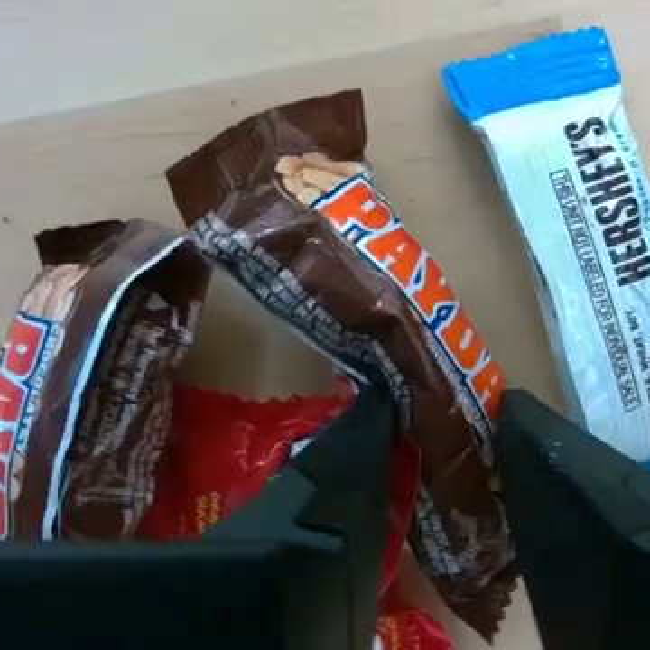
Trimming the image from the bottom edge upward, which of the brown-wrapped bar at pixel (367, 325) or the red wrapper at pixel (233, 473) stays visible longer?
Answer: the brown-wrapped bar
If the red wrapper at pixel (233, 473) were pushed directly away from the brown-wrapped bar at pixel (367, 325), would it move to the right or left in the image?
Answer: left
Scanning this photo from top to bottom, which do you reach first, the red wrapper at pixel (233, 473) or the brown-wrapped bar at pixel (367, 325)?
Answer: the brown-wrapped bar
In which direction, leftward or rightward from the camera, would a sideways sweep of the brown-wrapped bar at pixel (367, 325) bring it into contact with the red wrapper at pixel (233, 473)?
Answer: leftward
